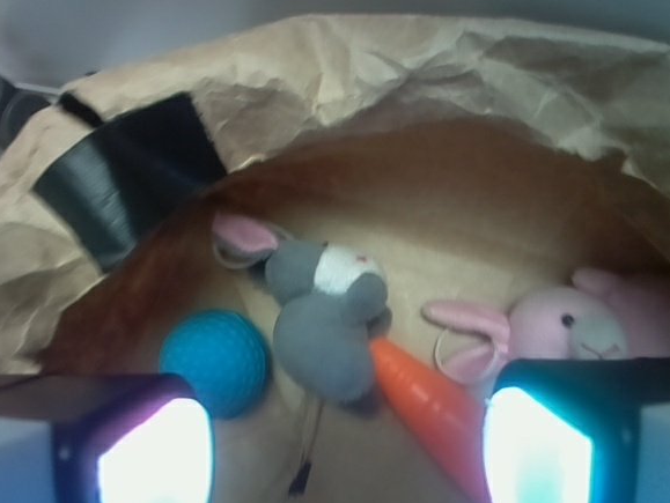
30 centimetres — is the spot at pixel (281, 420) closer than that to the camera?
Yes.

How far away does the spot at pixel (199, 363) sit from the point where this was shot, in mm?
141

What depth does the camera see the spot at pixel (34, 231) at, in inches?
2.9

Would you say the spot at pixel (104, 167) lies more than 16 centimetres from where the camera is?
No.

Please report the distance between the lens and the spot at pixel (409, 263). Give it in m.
0.162

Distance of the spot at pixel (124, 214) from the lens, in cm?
7.6

